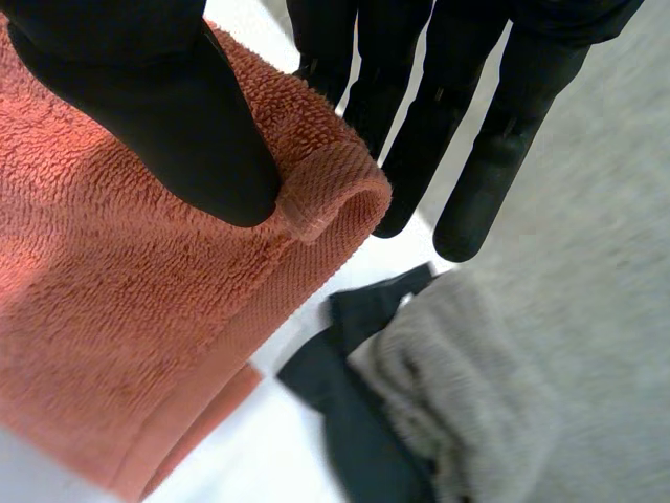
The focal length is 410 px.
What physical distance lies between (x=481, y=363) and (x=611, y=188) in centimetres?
36.5

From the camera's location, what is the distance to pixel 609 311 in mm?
628

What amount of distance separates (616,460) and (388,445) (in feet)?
2.01

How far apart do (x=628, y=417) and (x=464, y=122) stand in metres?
0.55

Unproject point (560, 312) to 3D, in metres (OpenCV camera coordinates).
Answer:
(0.371, 0.105, 0.664)

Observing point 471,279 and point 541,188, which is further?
point 541,188

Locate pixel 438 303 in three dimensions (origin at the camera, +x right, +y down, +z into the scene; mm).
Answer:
(103, 53, 399)

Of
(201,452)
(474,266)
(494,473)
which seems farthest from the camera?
(474,266)

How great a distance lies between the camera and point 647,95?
51.7 centimetres

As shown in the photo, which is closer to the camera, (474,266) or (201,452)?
(201,452)

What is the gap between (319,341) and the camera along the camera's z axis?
37.9 cm

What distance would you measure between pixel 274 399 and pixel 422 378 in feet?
0.40

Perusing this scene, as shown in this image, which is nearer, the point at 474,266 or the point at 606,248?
the point at 606,248

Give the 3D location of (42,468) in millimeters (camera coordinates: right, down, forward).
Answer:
(-156, 119, 221)

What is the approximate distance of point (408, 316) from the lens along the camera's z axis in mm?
375

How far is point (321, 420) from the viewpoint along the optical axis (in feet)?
1.16

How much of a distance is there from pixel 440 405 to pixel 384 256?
0.835 feet

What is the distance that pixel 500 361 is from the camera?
1.348ft

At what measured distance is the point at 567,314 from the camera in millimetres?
660

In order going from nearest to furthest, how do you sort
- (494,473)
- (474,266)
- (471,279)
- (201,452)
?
(201,452), (494,473), (471,279), (474,266)

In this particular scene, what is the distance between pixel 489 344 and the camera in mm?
415

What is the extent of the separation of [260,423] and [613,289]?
569 millimetres

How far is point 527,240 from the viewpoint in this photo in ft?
2.13
